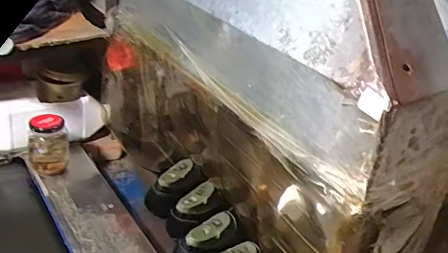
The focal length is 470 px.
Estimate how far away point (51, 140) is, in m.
0.98
